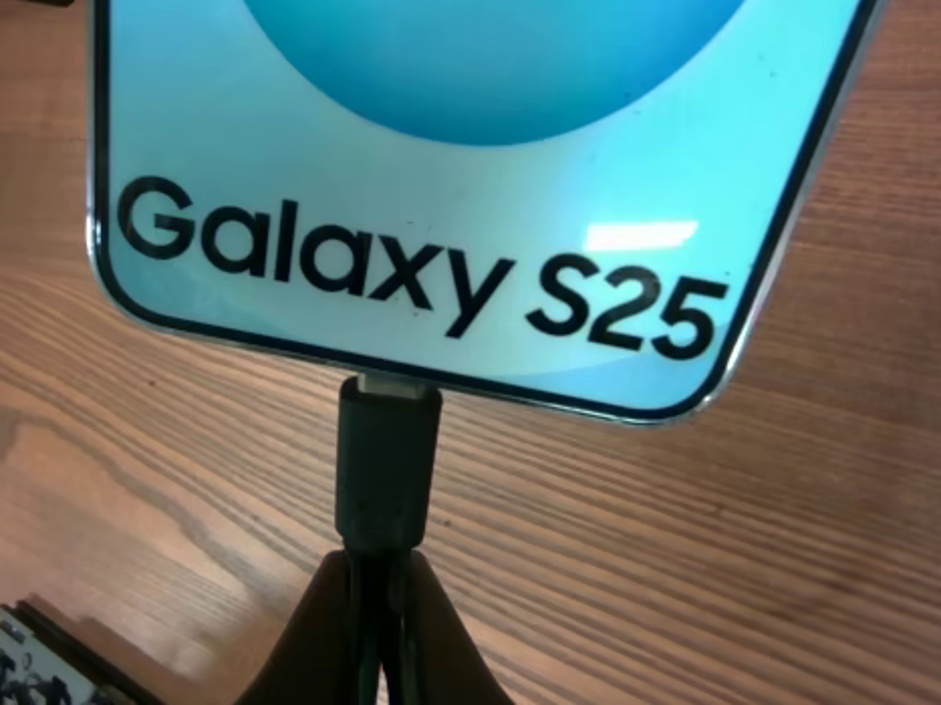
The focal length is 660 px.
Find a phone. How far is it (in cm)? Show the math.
Position in the image: (452, 180)
Edge pixels: (91, 201), (800, 201)
Size in the image = 800 - 91 = 709 px
Physical size ~ 7.0 cm
Distance = focal length * physical size / size in the image = 660 * 7.0 / 709 = 6.5 cm
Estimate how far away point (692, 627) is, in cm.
27.3
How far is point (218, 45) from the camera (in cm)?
6.3
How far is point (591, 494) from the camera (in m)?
0.301
